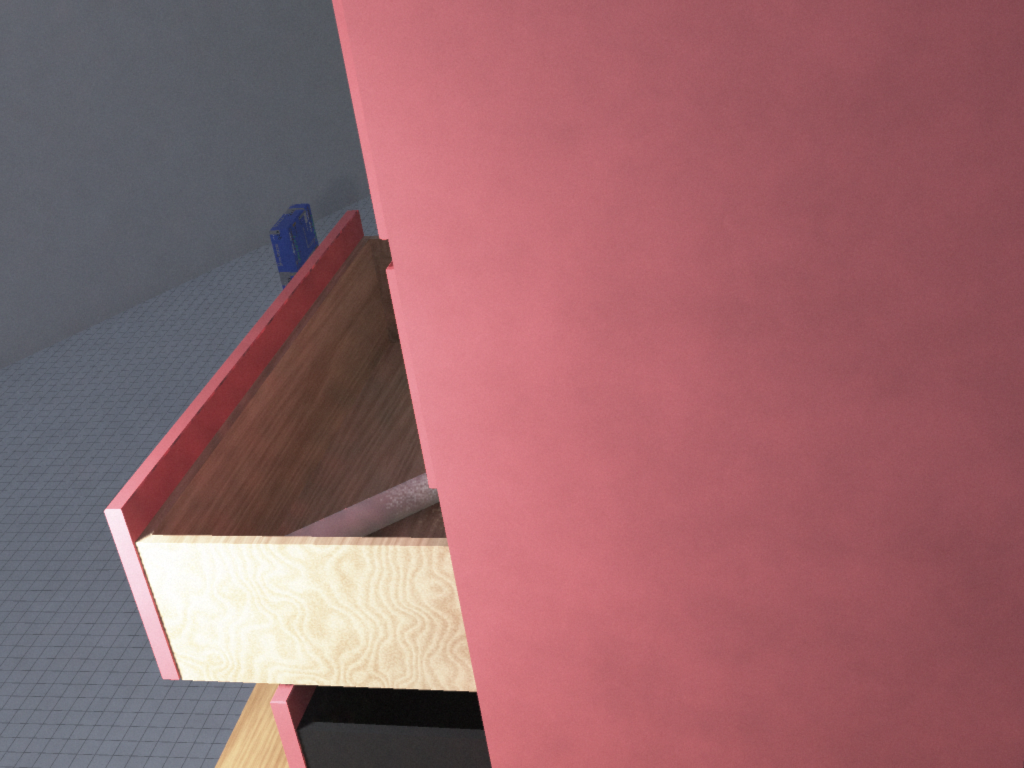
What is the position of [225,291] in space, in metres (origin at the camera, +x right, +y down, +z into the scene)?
(-0.955, -0.308, 4.233)

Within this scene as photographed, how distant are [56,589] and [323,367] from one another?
6.655 ft

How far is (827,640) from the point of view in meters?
0.698

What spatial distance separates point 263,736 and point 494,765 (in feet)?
0.993

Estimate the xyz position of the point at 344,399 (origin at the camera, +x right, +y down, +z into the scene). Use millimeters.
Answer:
(-148, 14, 1124)

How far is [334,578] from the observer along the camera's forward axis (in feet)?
2.544

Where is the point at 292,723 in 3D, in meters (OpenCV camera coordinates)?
(-0.146, 0.226, 0.845)

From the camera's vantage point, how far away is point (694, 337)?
0.622m

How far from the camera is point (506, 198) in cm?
60.5

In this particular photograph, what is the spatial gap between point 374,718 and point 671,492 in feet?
1.344

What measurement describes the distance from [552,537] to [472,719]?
1.136 feet

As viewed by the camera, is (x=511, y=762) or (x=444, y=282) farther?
(x=511, y=762)

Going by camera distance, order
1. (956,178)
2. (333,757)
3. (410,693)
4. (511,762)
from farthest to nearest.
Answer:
(410,693)
(333,757)
(511,762)
(956,178)

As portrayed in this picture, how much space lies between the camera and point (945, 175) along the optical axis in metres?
0.558

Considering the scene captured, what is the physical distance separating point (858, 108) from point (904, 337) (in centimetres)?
11.5

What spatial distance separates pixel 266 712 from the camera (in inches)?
41.52

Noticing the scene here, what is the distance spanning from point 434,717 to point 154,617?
0.272m

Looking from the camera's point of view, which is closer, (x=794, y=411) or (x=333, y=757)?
(x=794, y=411)

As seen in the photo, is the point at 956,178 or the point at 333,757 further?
the point at 333,757

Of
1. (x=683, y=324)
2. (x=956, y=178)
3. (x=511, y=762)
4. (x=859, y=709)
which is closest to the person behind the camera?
(x=956, y=178)

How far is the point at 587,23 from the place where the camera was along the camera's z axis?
0.556 m

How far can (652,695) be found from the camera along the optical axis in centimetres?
74.4

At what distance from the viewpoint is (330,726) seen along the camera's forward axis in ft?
2.783
